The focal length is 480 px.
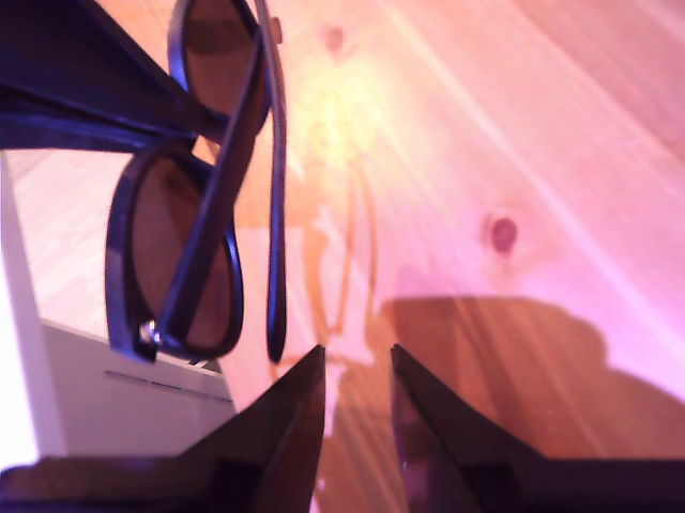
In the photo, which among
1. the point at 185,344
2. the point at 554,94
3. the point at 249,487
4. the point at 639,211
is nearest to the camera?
the point at 249,487

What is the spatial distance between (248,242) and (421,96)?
0.120 metres

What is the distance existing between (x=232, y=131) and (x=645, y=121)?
0.183 metres

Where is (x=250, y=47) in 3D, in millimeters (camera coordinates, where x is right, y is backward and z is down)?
(-33, -161, -70)

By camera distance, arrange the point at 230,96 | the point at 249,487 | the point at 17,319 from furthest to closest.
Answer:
the point at 17,319 > the point at 230,96 > the point at 249,487

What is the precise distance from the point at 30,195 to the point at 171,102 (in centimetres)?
178.1

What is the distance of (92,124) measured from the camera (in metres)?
0.131

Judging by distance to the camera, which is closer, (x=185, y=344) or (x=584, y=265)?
(x=185, y=344)

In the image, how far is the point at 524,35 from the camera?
9.66 inches

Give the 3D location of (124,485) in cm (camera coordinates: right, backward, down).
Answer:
(-2.5, -5.3, 2.5)

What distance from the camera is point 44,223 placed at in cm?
153.1

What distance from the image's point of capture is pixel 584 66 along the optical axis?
22.9cm

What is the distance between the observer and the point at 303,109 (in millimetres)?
281

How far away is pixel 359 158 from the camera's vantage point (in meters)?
0.257

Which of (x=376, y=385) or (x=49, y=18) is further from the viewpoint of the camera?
(x=376, y=385)

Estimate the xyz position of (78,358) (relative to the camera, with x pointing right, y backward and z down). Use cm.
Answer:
(-27.7, -49.9, 10.2)

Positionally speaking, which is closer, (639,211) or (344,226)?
(639,211)

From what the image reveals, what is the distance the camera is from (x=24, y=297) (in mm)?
317

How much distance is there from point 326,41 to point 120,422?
1.393ft

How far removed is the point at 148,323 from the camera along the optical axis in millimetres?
103

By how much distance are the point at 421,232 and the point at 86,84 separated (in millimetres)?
153

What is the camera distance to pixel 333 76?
280mm

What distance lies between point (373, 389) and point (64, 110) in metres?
0.156
